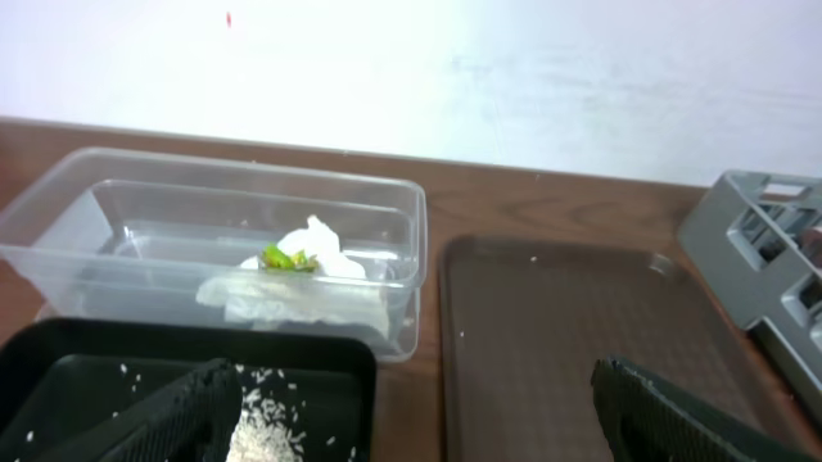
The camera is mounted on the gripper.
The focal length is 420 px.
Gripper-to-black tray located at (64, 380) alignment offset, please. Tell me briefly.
Just 276 millimetres left and 177 millimetres down.
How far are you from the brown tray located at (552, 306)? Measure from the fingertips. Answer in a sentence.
I estimate 379 millimetres.
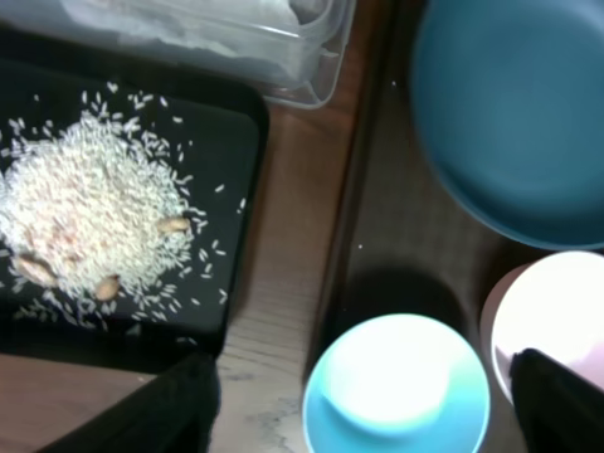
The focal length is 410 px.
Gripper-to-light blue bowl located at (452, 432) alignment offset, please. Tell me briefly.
Just 62 millimetres right and 175 millimetres down.
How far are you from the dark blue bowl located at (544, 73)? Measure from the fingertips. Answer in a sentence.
I estimate 286 millimetres.
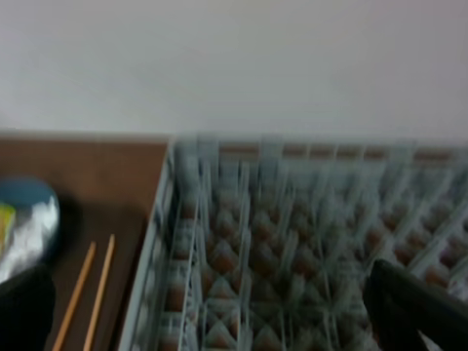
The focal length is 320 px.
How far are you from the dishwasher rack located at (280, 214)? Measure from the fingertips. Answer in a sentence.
I estimate 395 millimetres.
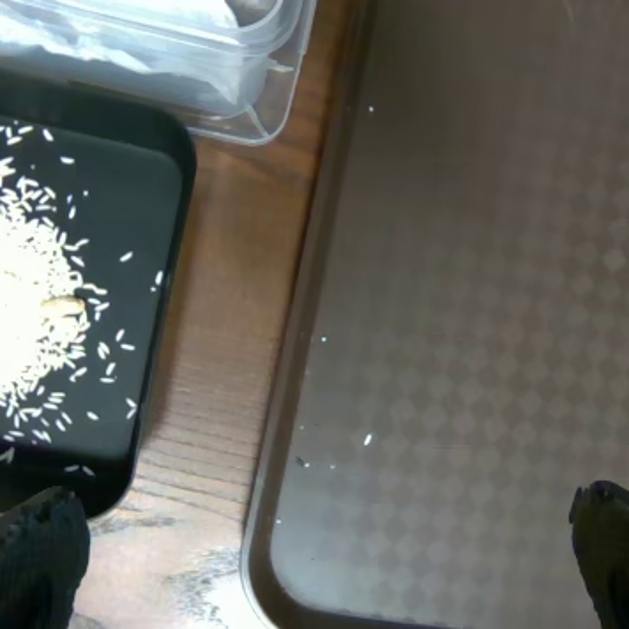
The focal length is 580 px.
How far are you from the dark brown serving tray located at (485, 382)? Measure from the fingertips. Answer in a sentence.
I estimate 237 millimetres.
